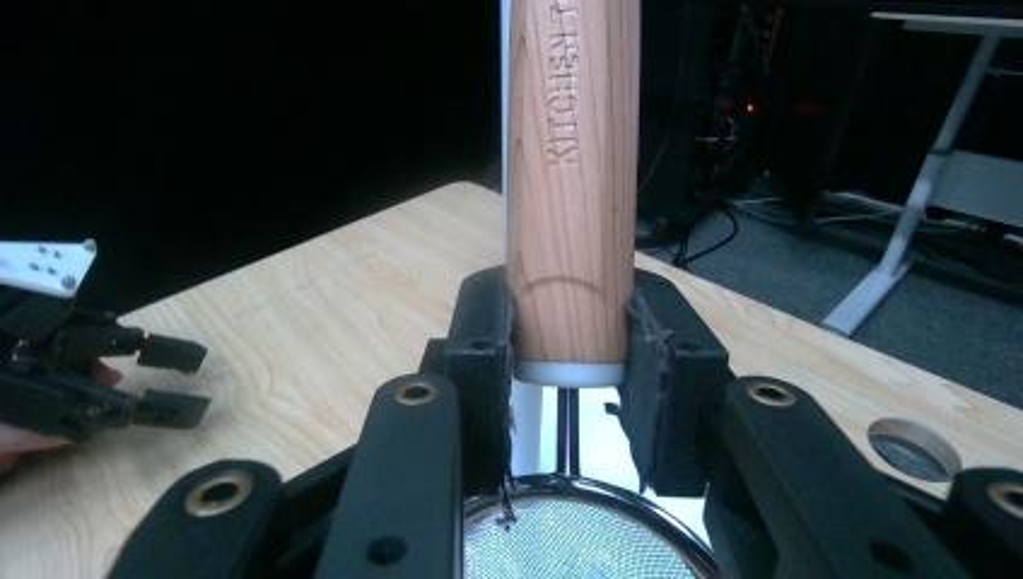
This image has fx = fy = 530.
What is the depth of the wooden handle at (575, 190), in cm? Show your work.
Physical span ~ 2.4 cm
Edge pixels: (510, 190), (635, 190)
Apparent span = 635 - 510 = 125 px
Depth = focal length * physical span / apparent span = 530 * 2.4 / 125 = 10.2 cm
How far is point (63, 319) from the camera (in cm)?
30.8
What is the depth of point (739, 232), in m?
1.786
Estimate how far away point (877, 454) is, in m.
0.330
